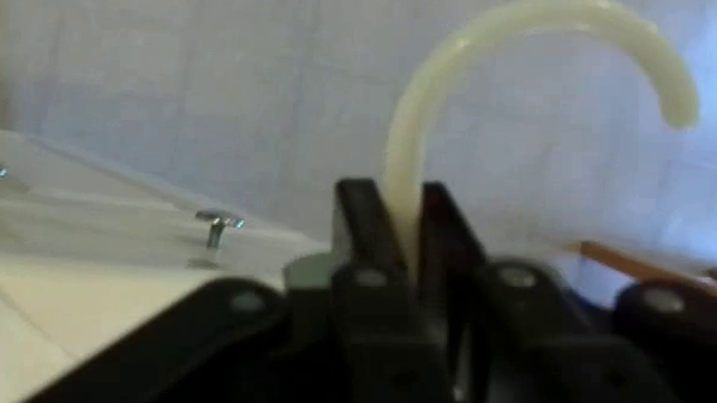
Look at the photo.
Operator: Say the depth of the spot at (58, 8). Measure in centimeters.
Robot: It's roughly 126.0 centimeters from the lens.
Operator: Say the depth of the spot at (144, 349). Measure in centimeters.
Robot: It's roughly 10.8 centimeters from the lens.
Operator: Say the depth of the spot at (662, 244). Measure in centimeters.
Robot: It's roughly 232.9 centimeters from the lens.
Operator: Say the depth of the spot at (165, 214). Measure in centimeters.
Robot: It's roughly 62.6 centimeters from the lens.
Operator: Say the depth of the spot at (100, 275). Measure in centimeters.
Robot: It's roughly 36.2 centimeters from the lens.
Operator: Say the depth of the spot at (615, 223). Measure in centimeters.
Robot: It's roughly 219.4 centimeters from the lens.
